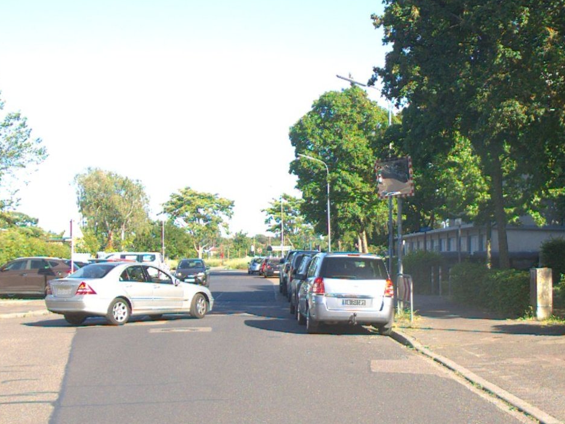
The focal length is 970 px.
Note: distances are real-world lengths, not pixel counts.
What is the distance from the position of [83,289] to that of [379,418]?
1472 centimetres

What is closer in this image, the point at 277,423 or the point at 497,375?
the point at 277,423

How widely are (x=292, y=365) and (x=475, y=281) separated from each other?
14630 mm

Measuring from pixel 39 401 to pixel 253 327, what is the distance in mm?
8944

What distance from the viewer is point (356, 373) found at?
11.5m

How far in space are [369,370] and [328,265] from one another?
7.26 m

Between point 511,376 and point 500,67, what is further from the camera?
point 500,67

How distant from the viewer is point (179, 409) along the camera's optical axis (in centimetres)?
916

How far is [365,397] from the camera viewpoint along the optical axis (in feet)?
31.5

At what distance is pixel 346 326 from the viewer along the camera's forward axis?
1915cm

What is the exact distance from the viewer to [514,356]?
13159 mm

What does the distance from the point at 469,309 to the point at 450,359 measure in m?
8.53

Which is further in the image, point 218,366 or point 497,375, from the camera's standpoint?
point 218,366

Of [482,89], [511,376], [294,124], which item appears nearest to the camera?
[511,376]

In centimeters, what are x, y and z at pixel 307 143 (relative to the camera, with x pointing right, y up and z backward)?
(197, 514, -7692)

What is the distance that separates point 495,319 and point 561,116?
6.16 meters

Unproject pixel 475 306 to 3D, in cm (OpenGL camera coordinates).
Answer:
(453, -211, -2252)

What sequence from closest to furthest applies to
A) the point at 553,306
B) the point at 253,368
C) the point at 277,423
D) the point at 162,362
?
the point at 277,423 → the point at 253,368 → the point at 162,362 → the point at 553,306

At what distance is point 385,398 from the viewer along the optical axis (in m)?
9.60

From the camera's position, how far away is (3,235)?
49996 millimetres

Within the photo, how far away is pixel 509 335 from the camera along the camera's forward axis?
16.0 metres

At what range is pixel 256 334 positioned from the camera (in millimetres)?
16992

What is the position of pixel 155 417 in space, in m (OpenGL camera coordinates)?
(-1.14, -1.75, -8.70)
